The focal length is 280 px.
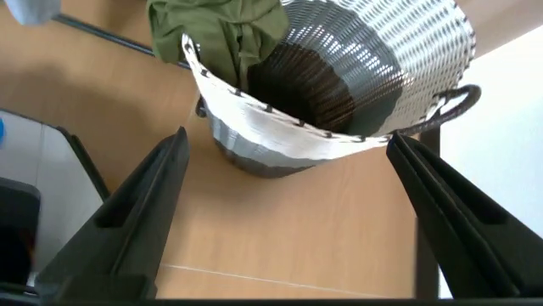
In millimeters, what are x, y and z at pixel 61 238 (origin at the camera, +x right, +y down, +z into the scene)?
(-301, 121, 392)

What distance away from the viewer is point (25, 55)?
61.4 cm

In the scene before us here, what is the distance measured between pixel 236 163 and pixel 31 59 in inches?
20.47

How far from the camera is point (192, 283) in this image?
660mm

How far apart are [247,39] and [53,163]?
1.116 ft

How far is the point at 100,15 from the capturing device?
2.319 ft

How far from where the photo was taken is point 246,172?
2.460 feet

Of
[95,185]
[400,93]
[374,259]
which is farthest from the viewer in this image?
[374,259]

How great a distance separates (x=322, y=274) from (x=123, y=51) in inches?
31.30

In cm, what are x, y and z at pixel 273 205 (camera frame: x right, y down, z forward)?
(0.8, 14.2, 76.5)

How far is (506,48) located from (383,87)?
0.477 m

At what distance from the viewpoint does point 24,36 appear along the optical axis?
24.29 inches

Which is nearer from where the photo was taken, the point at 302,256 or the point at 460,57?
the point at 460,57

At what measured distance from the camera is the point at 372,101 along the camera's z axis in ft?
2.177

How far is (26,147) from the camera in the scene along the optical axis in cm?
39.4

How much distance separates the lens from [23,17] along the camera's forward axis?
0.486m

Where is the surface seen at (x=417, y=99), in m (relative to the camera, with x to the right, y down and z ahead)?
(0.278, -0.102, 0.518)

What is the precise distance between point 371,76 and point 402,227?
51.0cm

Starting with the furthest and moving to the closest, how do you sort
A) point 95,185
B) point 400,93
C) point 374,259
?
point 374,259
point 400,93
point 95,185

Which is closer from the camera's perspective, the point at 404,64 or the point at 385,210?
the point at 404,64

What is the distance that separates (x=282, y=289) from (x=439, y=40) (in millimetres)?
680

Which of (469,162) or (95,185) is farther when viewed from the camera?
(469,162)

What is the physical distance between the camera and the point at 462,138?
88.1 cm
